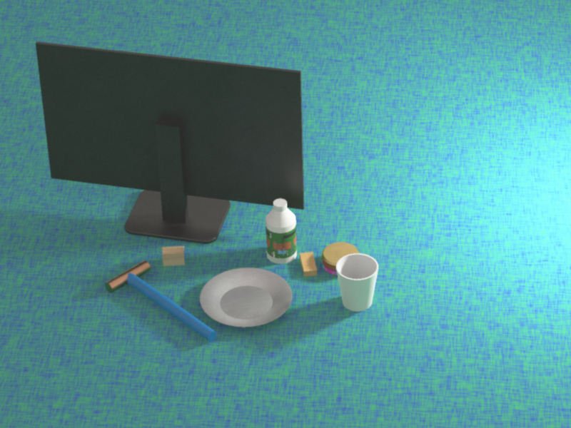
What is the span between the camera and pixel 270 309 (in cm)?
445.3

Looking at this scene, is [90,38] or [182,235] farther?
[90,38]

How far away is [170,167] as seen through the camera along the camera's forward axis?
15.107ft

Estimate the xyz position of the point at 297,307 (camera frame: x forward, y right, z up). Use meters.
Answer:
(4.461, 0.027, -0.205)

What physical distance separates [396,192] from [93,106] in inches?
29.29

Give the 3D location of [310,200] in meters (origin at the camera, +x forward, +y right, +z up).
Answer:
(4.769, 0.058, 0.033)

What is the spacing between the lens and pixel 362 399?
13.856ft

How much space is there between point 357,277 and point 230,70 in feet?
1.746

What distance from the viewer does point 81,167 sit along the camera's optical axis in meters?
4.699

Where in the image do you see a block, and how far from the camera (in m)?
(307,264), 4.556 m

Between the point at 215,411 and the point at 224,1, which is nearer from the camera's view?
the point at 215,411

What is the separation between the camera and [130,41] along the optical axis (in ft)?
17.493

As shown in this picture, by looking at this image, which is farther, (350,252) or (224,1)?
(224,1)

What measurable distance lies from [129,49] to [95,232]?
771mm

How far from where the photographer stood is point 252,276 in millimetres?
4530

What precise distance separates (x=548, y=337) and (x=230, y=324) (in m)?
0.682

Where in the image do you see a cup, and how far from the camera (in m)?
(357, 280), 4.377 m

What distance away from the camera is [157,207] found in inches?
186.72

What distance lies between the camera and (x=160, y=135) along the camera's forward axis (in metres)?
4.556
